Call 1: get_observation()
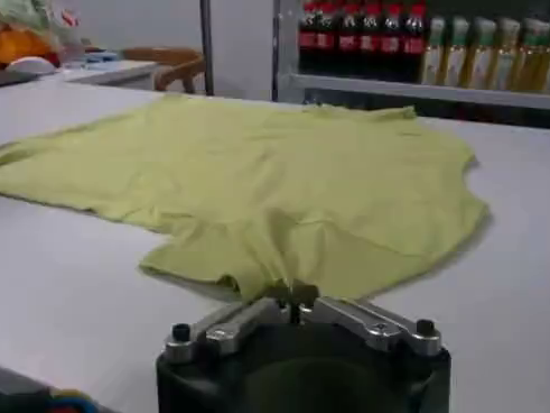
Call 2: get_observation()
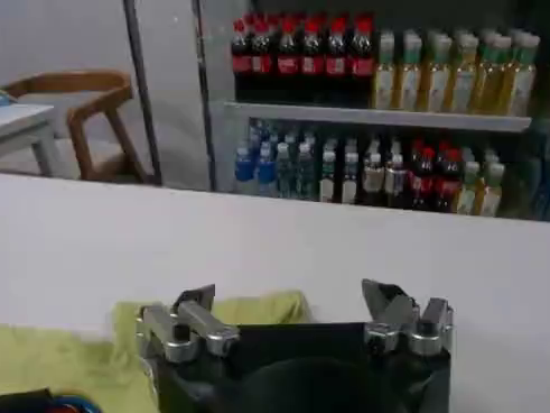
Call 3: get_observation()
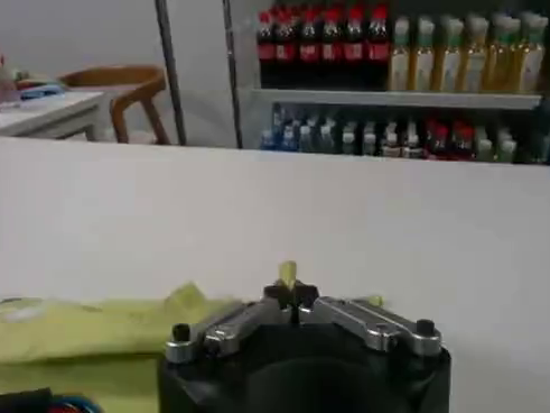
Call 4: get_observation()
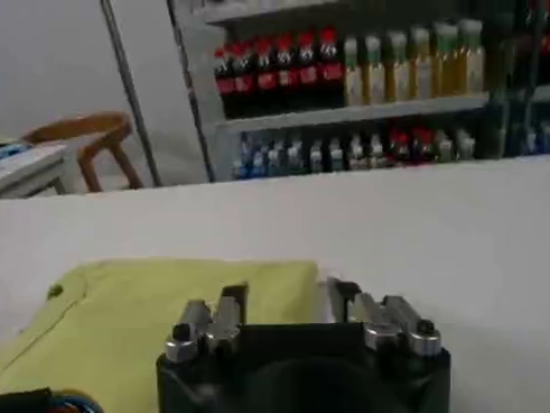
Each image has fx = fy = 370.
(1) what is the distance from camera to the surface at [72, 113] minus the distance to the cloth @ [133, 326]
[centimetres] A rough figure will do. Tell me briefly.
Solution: My estimate is 178 cm.
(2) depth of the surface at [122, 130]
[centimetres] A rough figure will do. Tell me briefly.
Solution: Roughly 155 cm.
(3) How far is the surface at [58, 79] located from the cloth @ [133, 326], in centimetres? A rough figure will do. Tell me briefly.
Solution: Roughly 215 cm in a straight line.
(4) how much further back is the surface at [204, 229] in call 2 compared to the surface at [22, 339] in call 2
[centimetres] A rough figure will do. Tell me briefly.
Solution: Something like 13 cm.
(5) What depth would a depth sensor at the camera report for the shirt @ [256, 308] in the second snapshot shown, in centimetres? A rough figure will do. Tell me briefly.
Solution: Roughly 30 cm.
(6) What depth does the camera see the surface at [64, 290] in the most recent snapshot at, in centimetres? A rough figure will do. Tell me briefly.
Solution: 38 cm.
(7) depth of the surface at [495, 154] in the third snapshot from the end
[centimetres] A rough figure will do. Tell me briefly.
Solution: Somewhere near 116 cm.
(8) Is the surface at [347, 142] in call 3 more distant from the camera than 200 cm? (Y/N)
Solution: N
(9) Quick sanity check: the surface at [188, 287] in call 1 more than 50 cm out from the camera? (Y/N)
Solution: N
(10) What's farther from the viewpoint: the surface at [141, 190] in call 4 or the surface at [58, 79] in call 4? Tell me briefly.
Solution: I'd go with the surface at [58, 79] in call 4.
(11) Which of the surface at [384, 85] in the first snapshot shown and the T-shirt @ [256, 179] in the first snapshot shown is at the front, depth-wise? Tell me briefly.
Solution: It's the T-shirt @ [256, 179] in the first snapshot shown.
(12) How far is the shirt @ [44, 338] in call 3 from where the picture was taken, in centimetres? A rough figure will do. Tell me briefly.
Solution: That's 27 cm.
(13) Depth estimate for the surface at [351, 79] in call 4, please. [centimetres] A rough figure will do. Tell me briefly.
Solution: The depth is 119 cm.
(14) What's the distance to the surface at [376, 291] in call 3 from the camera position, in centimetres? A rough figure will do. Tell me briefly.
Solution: 30 cm.
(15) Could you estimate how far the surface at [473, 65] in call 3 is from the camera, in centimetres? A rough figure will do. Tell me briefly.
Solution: Maybe 108 cm.
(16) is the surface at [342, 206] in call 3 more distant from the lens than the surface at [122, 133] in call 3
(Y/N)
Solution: N
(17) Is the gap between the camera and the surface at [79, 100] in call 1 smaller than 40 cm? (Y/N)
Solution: N
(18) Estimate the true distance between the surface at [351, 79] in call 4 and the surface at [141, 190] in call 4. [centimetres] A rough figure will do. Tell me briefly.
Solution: 82 cm or so.
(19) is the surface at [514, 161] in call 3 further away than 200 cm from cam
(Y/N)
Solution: N
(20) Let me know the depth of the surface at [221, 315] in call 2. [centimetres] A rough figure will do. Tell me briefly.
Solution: 30 cm from the camera.
